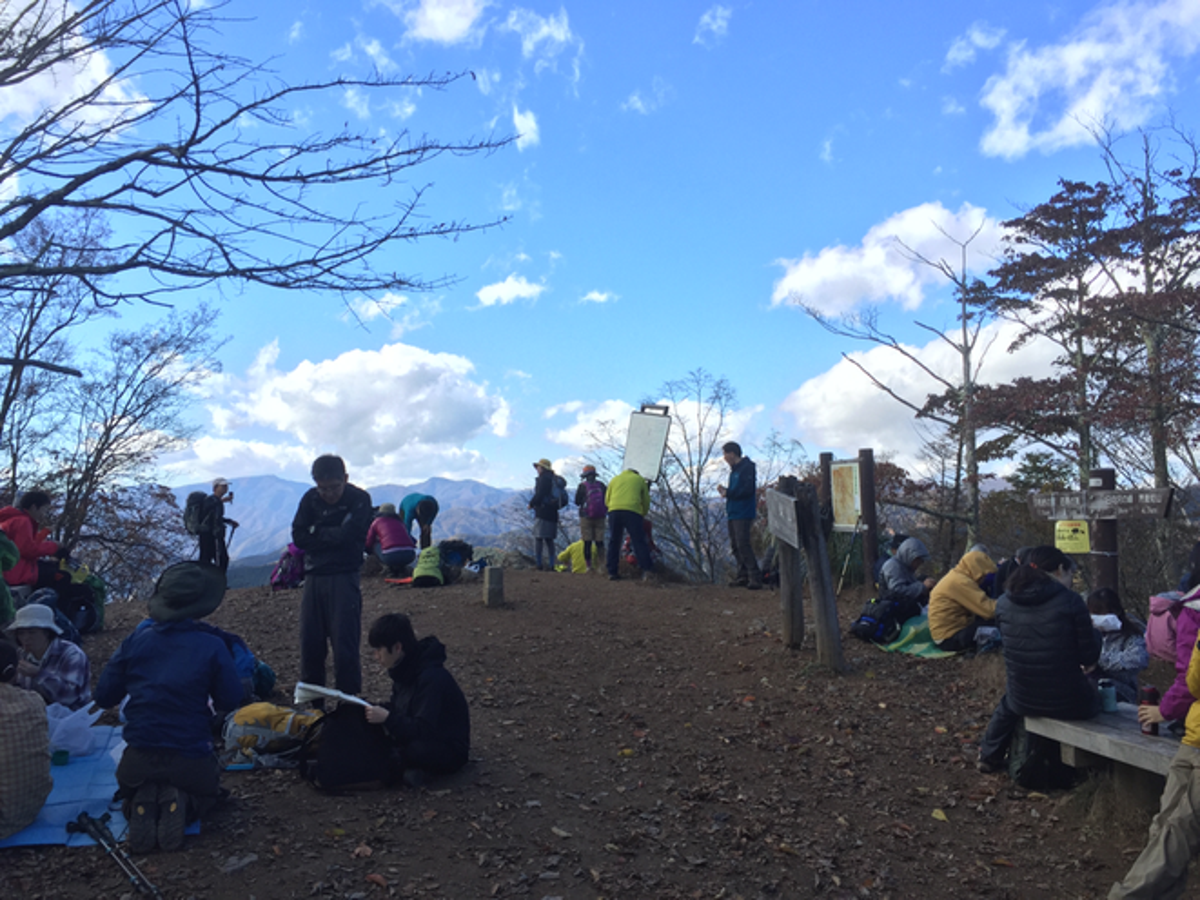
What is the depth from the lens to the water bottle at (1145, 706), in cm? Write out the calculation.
Edges: (1149, 684), (1147, 734)
True size across the line of sight ≈ 37.6 cm
Size in the image = √((1149 − 1147)² + (734 − 684)²) = 50 px
Focal length ≈ 800 px
Depth = focal length × true size / size in the image = 800 × 37.6 / 50 = 601.6 cm
